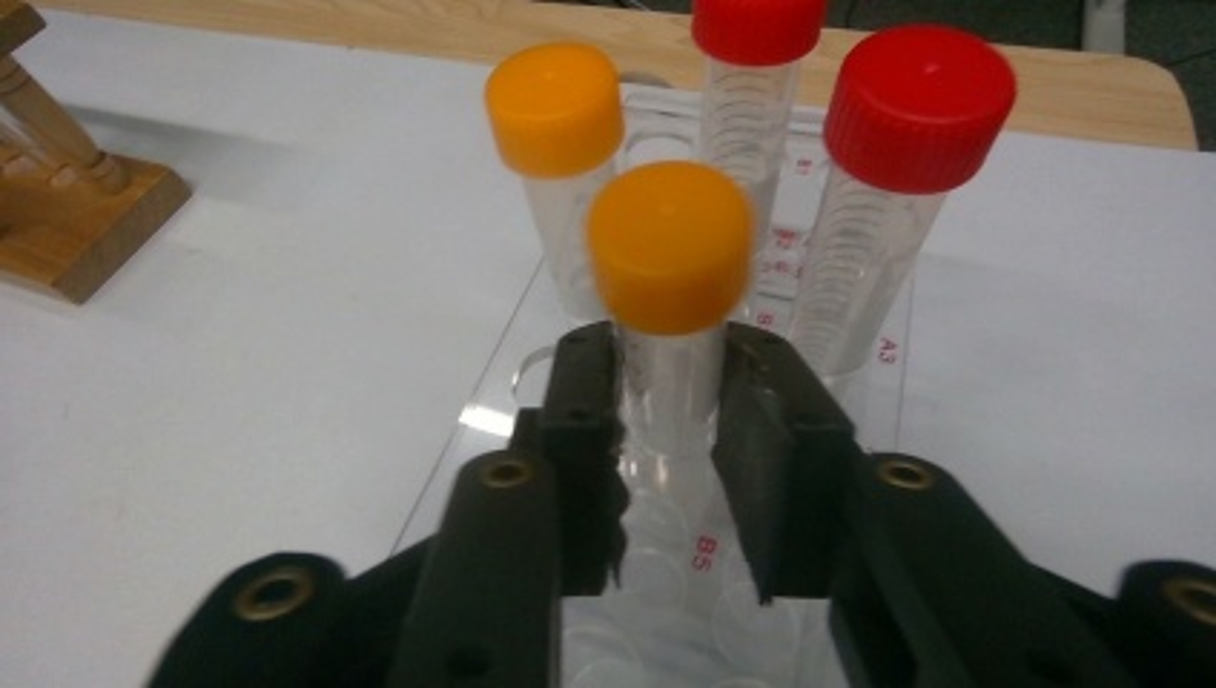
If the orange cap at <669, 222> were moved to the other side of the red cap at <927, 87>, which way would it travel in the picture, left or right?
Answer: right
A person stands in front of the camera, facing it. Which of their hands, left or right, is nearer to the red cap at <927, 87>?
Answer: left
